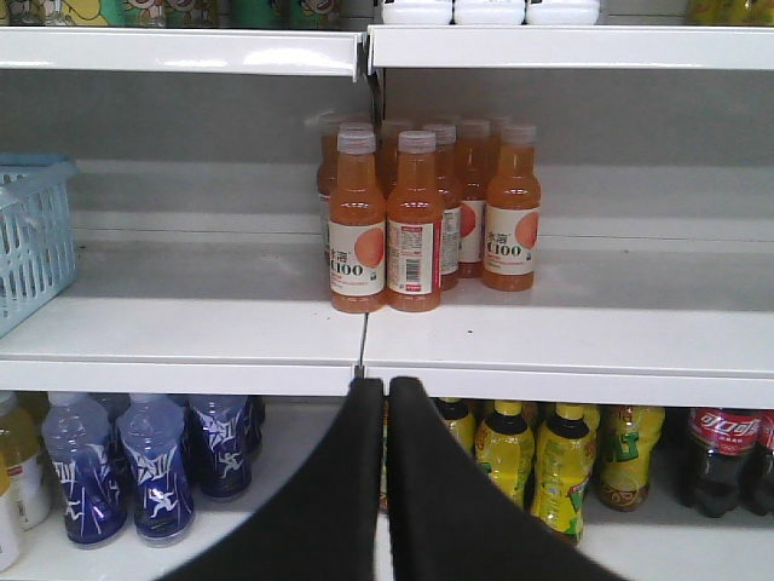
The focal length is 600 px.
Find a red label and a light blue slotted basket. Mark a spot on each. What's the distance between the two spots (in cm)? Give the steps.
Red label: at (727, 432), depth ≈ 73.3 cm
Light blue slotted basket: at (36, 235), depth ≈ 64.7 cm
Offset across the image ≈ 82.5 cm
Depth offset = 73.3 − 64.7 = 8.6 cm
Total distance = √(offset across the image² + depth offset²) = √(82.5² + 8.6²) = 82.9 cm
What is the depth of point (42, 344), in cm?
60.2
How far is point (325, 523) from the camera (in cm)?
6.9
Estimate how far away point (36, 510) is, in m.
0.74
